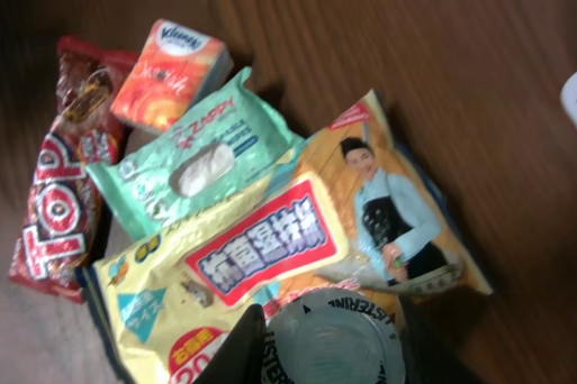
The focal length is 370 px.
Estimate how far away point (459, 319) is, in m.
0.23
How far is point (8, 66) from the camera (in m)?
0.28
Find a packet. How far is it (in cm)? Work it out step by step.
Pixel: (84, 136)
Edges: (47, 292), (99, 48)
Apparent size = sqrt((99 - 47)^2 + (292 - 48)^2) = 249 px
Physical size ≈ 16.5 cm
Distance = focal length * physical size / apparent size = 370 * 16.5 / 249 = 24.5 cm
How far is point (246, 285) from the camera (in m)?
0.19
